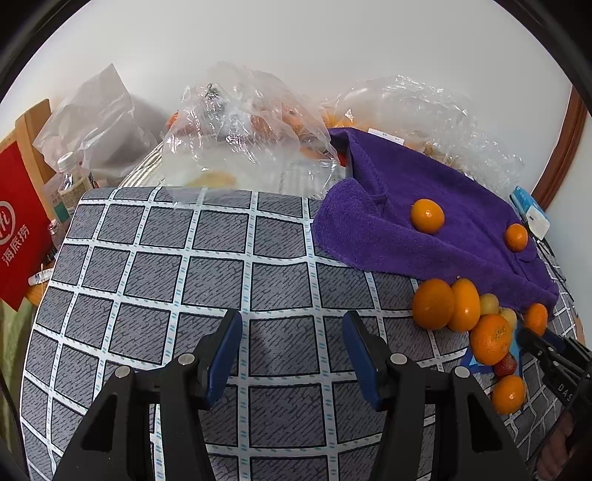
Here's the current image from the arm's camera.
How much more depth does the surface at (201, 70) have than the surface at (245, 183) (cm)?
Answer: 9.1 centimeters
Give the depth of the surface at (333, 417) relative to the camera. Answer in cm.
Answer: 9.5 centimeters
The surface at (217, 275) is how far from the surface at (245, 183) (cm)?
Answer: 10.2 centimeters
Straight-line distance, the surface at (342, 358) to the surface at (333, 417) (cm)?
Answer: 3.5 centimeters
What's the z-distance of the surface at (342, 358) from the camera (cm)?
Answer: 11.8 centimeters
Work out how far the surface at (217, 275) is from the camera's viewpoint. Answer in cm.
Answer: 13.9 centimeters
